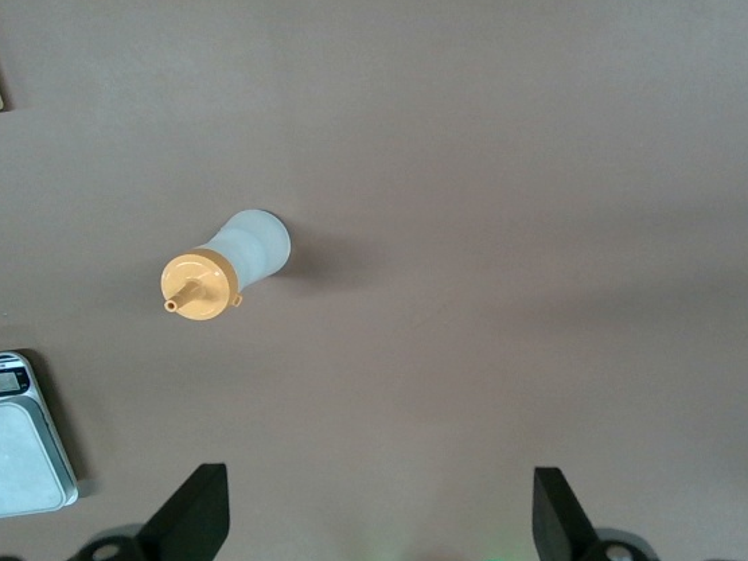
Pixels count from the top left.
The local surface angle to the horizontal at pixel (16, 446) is 1°.
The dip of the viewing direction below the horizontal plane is 72°.
